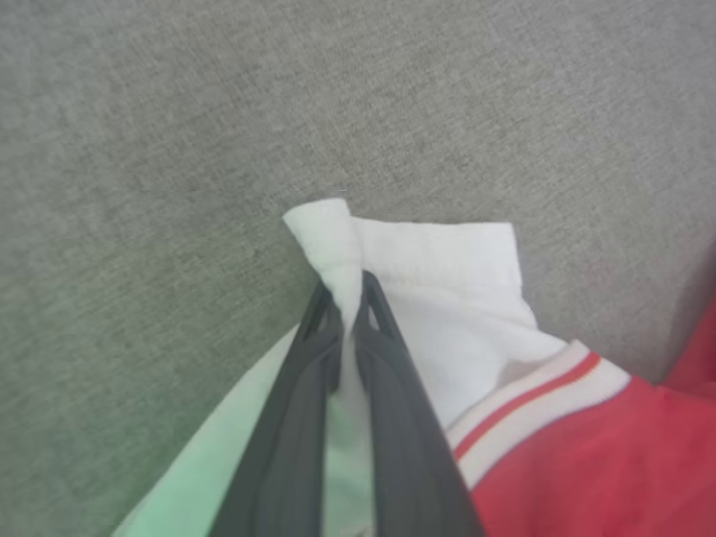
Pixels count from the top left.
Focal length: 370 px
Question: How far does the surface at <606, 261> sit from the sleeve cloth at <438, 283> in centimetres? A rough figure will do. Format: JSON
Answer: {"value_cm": 7}

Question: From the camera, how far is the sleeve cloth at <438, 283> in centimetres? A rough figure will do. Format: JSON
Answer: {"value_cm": 11}

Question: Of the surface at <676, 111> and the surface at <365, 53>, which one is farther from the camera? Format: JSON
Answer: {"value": "surface at <676, 111>"}

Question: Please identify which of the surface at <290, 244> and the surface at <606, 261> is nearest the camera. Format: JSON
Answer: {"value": "surface at <290, 244>"}

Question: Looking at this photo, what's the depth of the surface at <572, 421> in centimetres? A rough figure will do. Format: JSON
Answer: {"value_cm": 11}

